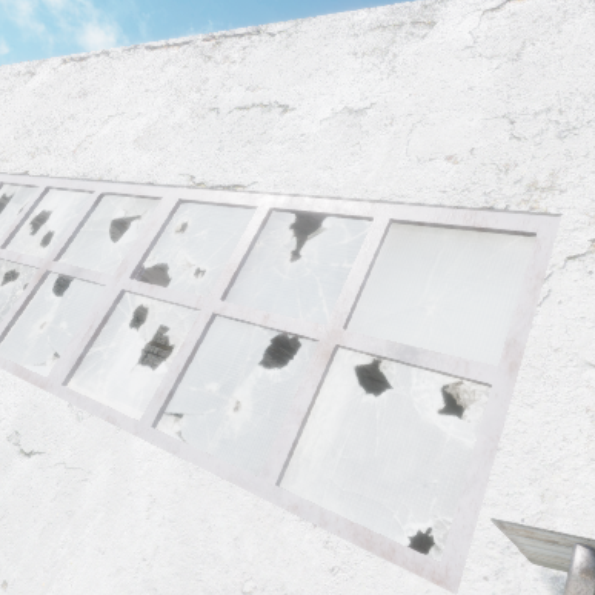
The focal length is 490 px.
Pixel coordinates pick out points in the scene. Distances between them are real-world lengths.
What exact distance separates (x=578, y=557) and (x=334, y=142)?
4.25m

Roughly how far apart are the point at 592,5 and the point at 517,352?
3.40 metres

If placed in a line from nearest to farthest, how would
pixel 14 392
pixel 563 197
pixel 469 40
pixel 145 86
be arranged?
1. pixel 563 197
2. pixel 469 40
3. pixel 14 392
4. pixel 145 86

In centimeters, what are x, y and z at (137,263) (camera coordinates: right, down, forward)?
(-165, -36, 527)

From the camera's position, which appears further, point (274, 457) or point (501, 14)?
point (501, 14)

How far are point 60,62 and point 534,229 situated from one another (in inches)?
368

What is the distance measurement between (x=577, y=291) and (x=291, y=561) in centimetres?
244

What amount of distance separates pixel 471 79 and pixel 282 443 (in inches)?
141

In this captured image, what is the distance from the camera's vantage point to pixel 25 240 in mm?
20836

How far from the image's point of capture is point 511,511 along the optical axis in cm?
259

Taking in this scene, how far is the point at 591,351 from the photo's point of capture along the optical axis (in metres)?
2.80

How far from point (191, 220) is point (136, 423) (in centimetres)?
774

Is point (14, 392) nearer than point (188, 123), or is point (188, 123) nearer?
point (14, 392)

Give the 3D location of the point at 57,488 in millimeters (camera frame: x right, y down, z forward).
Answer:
(-1925, 1539, 4147)

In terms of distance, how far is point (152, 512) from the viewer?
3619 mm

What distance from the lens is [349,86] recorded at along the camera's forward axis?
5.14 meters

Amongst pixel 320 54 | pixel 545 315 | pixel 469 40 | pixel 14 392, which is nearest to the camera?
pixel 545 315

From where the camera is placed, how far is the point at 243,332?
1916cm

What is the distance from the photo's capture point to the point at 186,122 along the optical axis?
6.25 metres

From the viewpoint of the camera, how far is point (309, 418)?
3.55 meters

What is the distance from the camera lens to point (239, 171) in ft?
17.2

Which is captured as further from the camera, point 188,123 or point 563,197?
point 188,123

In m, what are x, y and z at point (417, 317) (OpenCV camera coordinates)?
(2.67, 0.43, 10.68)
